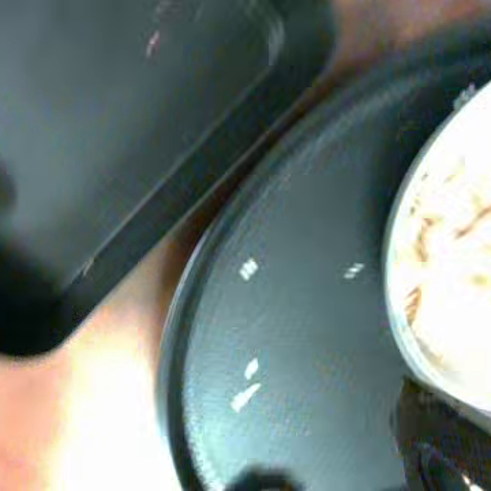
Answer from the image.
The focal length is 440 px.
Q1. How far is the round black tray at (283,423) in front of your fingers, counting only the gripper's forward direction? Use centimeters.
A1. Close to 10.5cm.

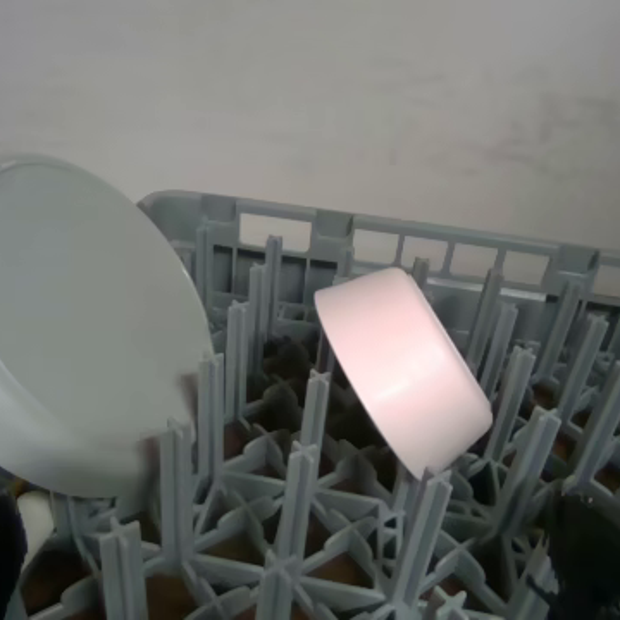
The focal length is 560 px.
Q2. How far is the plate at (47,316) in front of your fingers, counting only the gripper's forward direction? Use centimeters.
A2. Close to 14.4cm.

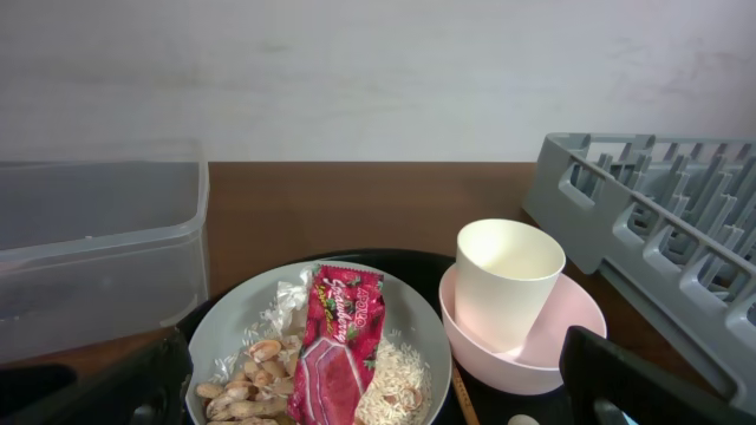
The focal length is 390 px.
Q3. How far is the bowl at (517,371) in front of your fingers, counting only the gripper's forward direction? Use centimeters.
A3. Close to 10.4cm.

